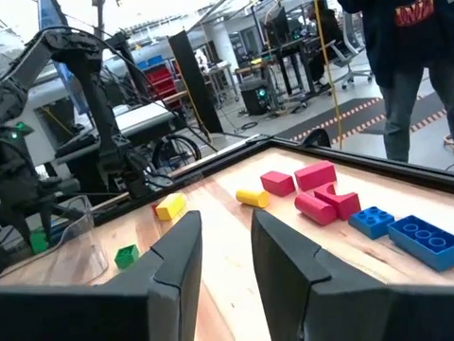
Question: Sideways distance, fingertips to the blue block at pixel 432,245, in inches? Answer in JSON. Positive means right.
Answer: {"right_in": 8.5}

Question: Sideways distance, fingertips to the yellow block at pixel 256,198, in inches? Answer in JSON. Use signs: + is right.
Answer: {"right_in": 3.8}

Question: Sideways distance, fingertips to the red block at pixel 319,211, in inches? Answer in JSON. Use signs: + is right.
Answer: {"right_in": 6.2}

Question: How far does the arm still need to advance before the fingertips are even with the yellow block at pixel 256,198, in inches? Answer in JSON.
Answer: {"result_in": 14.9}

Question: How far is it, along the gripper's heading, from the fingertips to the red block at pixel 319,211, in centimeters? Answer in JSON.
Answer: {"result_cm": 27.0}

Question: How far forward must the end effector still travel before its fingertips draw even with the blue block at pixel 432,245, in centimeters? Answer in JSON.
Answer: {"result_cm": 14.9}

